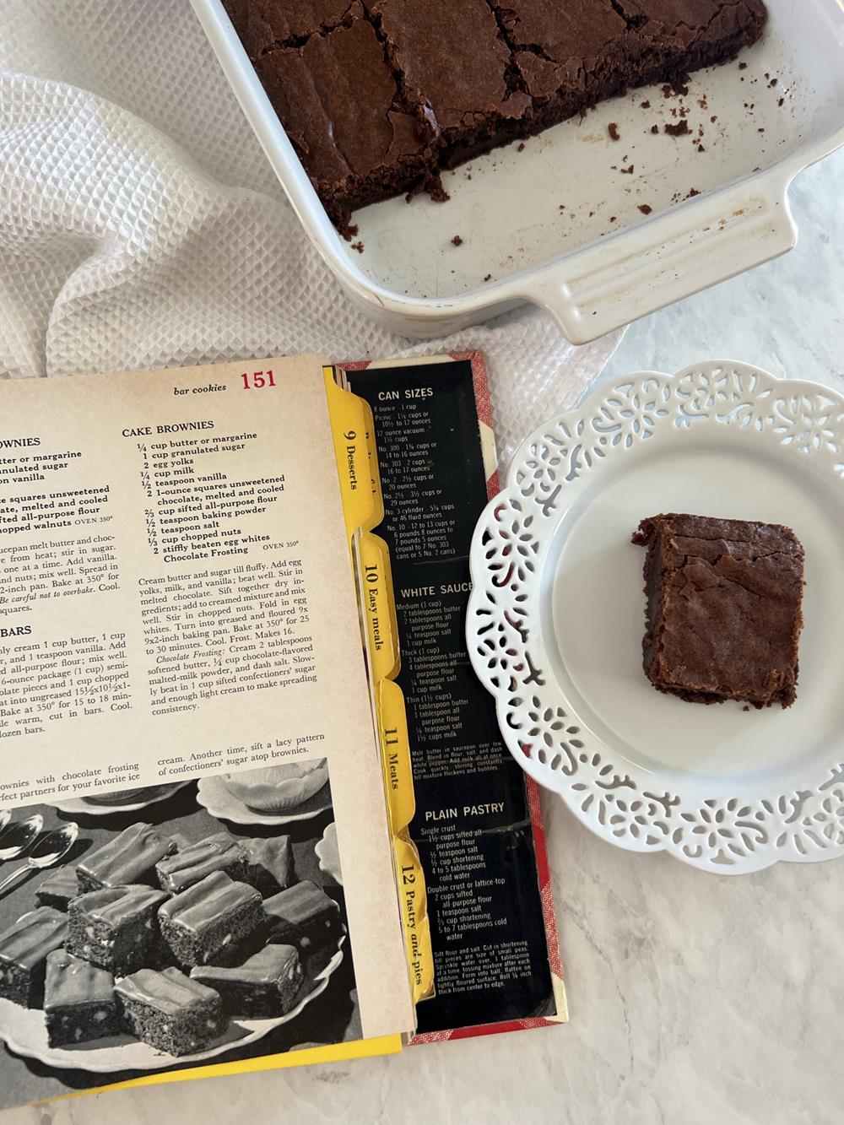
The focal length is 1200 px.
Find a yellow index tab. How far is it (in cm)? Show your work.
Position in the image: (353, 455)
Edges: (330, 367), (364, 527)
Apparent size = sqrt((364 - 330)^2 + (527 - 367)^2) = 164 px
True size: about 6.3 cm
Distance from the camera = focal length * true size / apparent size = 1200 * 6.3 / 164 = 46.1 cm
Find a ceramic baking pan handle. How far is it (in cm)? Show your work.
Position in the image: (668, 257)
Edges: (549, 310), (787, 206)
Apparent size = sqrt((787 - 549)^2 + (310 - 206)^2) = 260 px
True size: about 8.9 cm
Distance from the camera = focal length * true size / apparent size = 1200 * 8.9 / 260 = 41.1 cm
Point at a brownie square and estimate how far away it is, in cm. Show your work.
Position in the image: (346, 116)
Edges: (307, 41), (386, 197)
Apparent size = sqrt((386 - 307)^2 + (197 - 41)^2) = 175 px
True size: about 6.5 cm
Distance from the camera = focal length * true size / apparent size = 1200 * 6.5 / 175 = 44.6 cm
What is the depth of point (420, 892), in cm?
44.9
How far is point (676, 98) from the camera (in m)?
0.474
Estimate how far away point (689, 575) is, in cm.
43.6
